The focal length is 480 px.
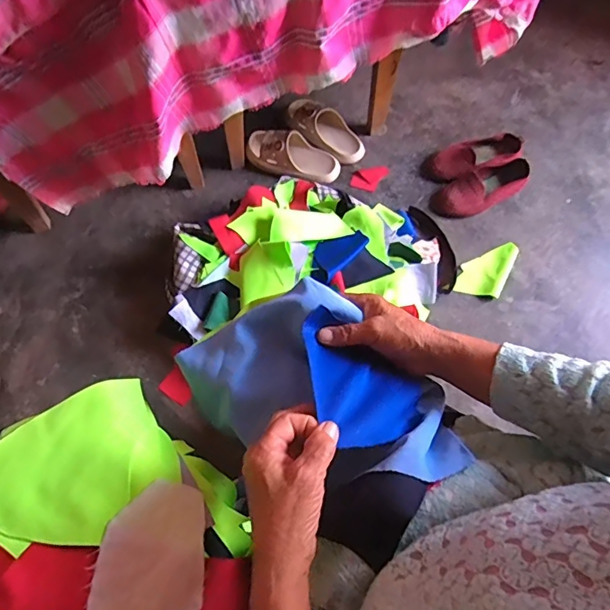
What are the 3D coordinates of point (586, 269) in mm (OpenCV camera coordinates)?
(593, -75, 1018)

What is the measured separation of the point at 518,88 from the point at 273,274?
839mm

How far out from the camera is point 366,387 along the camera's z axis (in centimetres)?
45.1

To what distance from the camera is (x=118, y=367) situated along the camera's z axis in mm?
911

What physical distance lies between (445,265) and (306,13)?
54.1 cm

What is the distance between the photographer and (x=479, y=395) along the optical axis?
0.450 meters

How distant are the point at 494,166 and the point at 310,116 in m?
0.428

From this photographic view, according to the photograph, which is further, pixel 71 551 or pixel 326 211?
pixel 326 211

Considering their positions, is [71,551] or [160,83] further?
[160,83]

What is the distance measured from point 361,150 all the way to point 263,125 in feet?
0.827

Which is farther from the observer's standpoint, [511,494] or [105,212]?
[105,212]

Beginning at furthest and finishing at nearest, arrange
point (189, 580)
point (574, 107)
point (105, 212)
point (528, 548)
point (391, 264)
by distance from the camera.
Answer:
point (574, 107), point (105, 212), point (391, 264), point (189, 580), point (528, 548)

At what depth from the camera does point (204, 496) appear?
43.8cm

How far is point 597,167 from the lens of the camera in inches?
44.18

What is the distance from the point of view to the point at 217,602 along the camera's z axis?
39.8 centimetres

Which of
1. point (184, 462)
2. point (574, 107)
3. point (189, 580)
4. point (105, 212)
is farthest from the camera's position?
point (574, 107)

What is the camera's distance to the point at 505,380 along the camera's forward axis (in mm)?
423

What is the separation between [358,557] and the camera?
0.384 m

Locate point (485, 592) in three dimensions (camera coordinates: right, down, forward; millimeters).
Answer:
(91, 144, 243)

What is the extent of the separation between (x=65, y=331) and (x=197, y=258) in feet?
0.987

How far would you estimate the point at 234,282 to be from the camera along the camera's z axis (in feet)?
2.998

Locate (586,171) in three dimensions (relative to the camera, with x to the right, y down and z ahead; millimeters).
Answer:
(653, -311, 1121)

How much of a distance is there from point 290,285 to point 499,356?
0.514 meters
